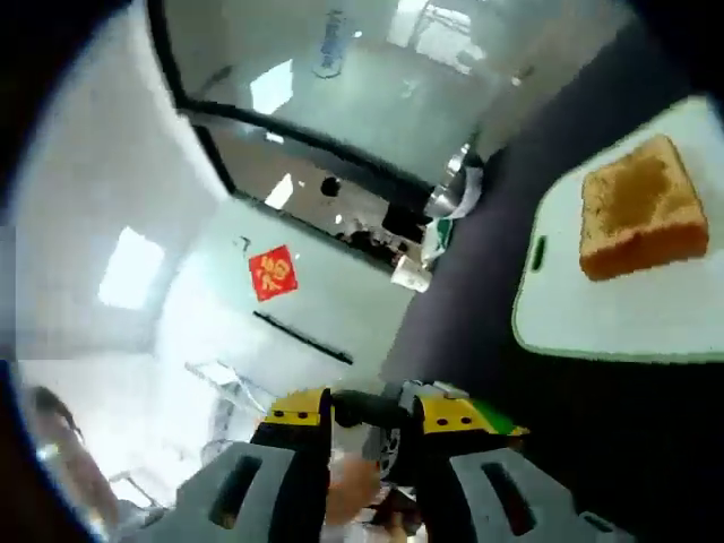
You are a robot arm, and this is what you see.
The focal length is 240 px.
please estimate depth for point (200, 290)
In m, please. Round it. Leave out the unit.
1.55
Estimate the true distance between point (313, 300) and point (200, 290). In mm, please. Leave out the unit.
967
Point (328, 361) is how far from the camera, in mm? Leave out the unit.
1644
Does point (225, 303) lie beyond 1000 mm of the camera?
Yep.
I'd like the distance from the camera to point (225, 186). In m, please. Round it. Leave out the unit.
1.53
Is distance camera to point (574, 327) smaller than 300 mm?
Yep.
